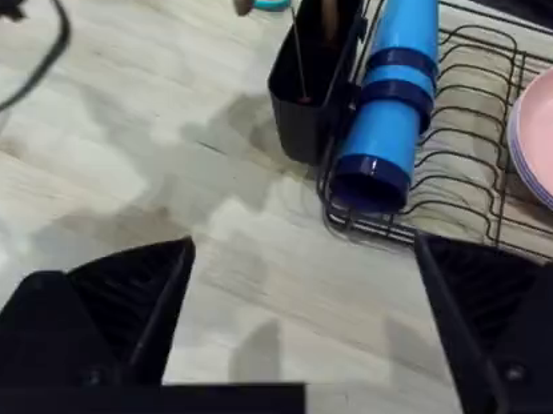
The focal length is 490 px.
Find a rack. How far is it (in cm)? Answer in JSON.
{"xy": [473, 204], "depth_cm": 52.2}
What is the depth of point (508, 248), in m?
0.507
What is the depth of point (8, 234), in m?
0.478
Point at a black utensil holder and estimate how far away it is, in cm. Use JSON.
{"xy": [308, 109], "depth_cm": 39.0}
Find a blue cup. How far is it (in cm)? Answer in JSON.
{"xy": [373, 169], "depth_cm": 42.4}
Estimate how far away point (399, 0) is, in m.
0.513
